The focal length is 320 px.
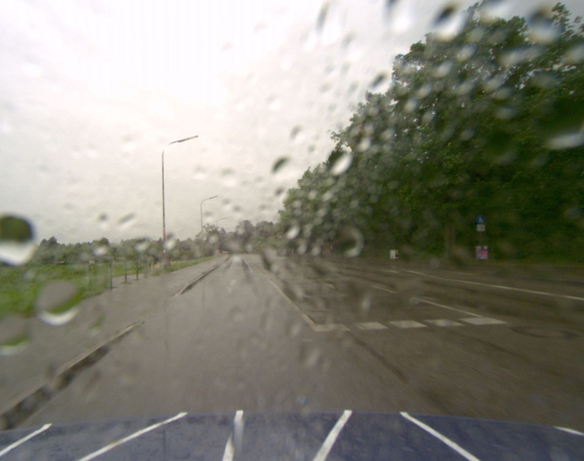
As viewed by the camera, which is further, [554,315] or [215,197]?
[215,197]

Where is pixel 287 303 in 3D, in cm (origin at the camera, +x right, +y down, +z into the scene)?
(-21, 220, 964)

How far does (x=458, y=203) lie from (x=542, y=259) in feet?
20.0

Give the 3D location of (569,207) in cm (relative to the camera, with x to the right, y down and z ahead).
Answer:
(1676, -129, 2316)

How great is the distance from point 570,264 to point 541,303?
50.3 feet

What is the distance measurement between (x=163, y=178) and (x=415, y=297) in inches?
642

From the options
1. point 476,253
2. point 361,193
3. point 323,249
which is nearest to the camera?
point 476,253

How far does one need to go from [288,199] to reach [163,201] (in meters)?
34.1

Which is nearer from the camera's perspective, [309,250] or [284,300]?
[284,300]

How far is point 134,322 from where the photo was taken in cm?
695

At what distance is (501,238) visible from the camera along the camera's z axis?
1029 inches

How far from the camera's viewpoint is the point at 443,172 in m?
23.0

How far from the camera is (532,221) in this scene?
23.6 m

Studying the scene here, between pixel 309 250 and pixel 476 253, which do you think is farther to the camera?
pixel 309 250

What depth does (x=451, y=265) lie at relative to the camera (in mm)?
25327

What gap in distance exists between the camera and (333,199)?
39.2m

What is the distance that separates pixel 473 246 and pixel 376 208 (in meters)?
12.5

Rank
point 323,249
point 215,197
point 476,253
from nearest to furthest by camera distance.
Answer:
1. point 476,253
2. point 215,197
3. point 323,249

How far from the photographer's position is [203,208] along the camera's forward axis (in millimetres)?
42596

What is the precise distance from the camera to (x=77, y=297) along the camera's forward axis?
829cm

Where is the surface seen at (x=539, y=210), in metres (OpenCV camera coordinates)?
(15.42, -1.13, 23.62)

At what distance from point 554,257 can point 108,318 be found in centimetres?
2535

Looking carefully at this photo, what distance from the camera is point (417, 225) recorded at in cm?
3541
